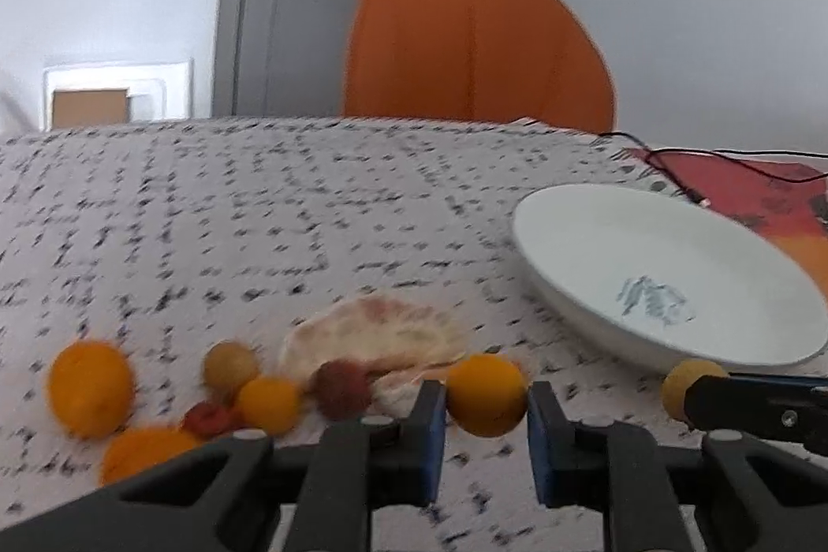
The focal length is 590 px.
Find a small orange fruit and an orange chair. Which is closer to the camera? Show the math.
Small orange fruit: pixel (486, 393), depth ≈ 13.7 cm
Orange chair: pixel (476, 54), depth ≈ 88.6 cm
Compare the depths: 13.7 < 88.6
Answer: small orange fruit
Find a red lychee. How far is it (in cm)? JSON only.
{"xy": [342, 389], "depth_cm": 22.1}
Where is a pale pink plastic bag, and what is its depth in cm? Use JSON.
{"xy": [378, 333], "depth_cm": 25.9}
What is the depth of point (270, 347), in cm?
25.5
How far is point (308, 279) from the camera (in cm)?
30.6
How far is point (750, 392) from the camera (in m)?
0.140
